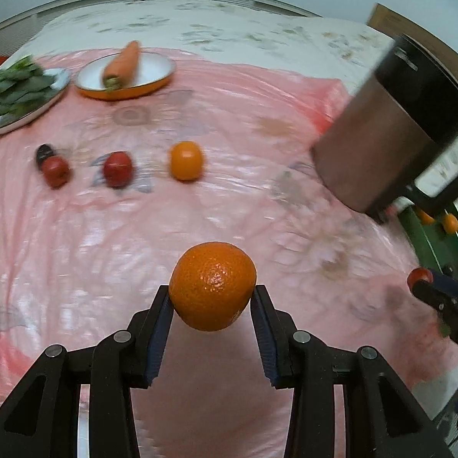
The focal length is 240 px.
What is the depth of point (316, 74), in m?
0.470
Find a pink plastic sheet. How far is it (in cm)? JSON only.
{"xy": [117, 241], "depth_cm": 19.3}
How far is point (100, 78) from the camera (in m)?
0.304
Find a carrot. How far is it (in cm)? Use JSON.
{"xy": [124, 72], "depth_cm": 26.6}
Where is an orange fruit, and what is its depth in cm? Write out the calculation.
Location: (186, 161)
Opposite edges: (168, 162), (204, 162)
Apparent span = 204 - 168 = 36 px
True span ~ 3.6 cm
Depth = focal length * true span / apparent span = 240 * 3.6 / 36 = 24.0 cm
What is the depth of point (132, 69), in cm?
28.5
